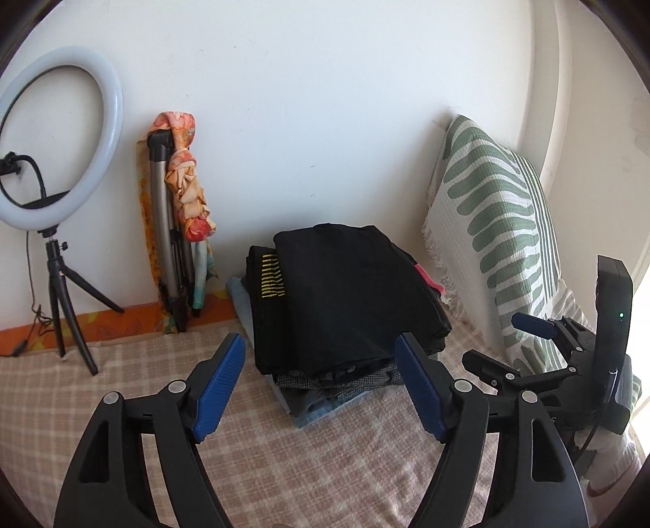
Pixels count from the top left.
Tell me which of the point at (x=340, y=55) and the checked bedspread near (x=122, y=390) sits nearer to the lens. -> the checked bedspread near (x=122, y=390)
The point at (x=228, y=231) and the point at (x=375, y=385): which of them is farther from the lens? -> the point at (x=228, y=231)
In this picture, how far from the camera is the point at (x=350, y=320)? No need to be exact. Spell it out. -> two hundred forty-three millimetres
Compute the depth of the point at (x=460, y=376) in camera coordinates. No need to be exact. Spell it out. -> three hundred fifty-nine millimetres
